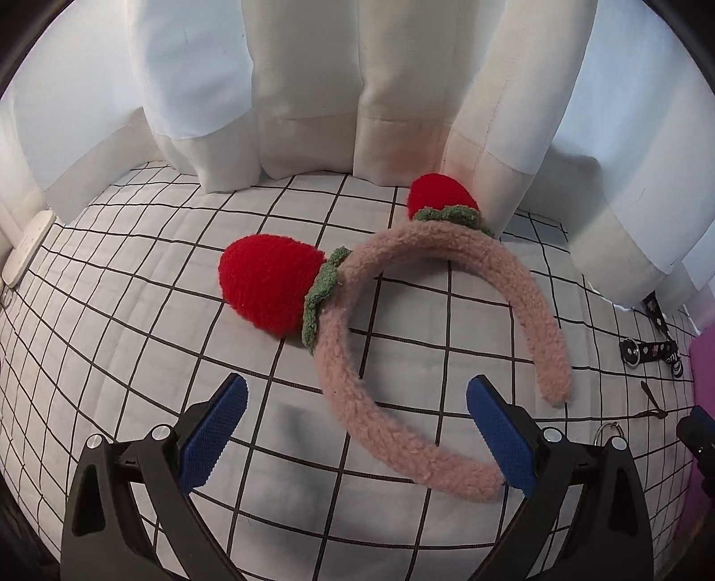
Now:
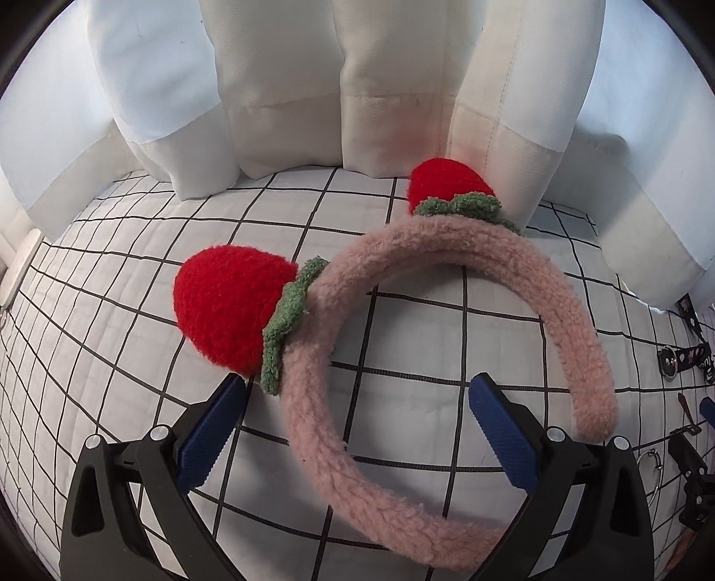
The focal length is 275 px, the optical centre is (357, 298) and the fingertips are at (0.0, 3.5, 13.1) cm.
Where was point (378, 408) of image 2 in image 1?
[384, 363]
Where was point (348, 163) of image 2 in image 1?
[357, 172]
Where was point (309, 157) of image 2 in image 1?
[324, 164]
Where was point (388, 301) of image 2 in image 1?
[390, 285]
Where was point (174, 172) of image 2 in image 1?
[204, 168]
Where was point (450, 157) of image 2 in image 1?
[443, 173]
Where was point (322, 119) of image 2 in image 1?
[339, 134]
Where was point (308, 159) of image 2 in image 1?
[323, 165]
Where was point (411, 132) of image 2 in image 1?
[413, 150]
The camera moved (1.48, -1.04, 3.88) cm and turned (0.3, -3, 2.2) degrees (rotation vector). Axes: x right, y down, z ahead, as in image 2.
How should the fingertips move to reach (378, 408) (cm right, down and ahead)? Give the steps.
Match in image 1: (384, 363)
Lens distortion: too large to triangulate
Depth by eye: about 11.0 cm
Right of the camera: about 0.9 cm
Down from the camera: about 4.7 cm
Offset = (right, down, depth) - fingertips = (0.9, 4.7, 11.0) - (0.0, 3.5, 13.1) = (0.9, 1.2, -2.1) cm
If I closed now, would that point be between the fingertips? yes
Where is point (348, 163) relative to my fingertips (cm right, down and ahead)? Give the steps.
Match in image 1: (357, 172)
Lens distortion: small
Without the rotation = (357, 172) rotated by (-0.3, 3, -2.2) degrees = (367, 173)
Disparity in x = 367 - 348 = 19 px
Pixels from centre = 367 - 357 = 10 px
Depth = (focal length * move right - pixels from centre * move ahead) / disparity = (275 * 1.48 - 10 * 3.88) / 19 = (407 - 38.8) / 19 = 368.2 / 19 = 19.4 cm
Right of the camera: about -0.7 cm
Down from the camera: about -10.5 cm
Offset = (right, down, depth) - fingertips = (-0.7, -10.5, 19.4) - (0.0, 3.5, 13.1) = (-0.7, -14.0, 6.3) cm
If I closed now, would that point be between the fingertips? no
